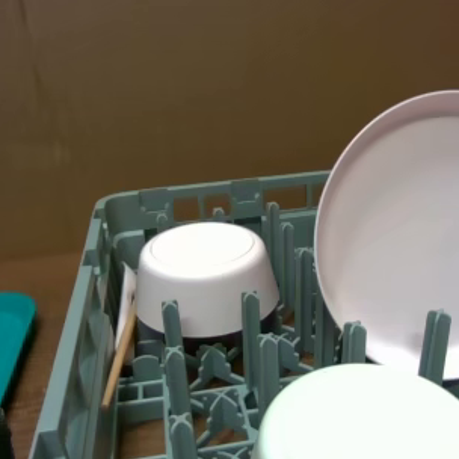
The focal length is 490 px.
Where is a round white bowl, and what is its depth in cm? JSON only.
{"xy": [204, 261], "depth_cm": 35.1}
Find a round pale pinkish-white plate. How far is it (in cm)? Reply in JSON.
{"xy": [449, 234], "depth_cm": 32.7}
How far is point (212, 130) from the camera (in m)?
0.567
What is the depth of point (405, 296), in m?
0.326
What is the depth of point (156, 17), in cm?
51.2
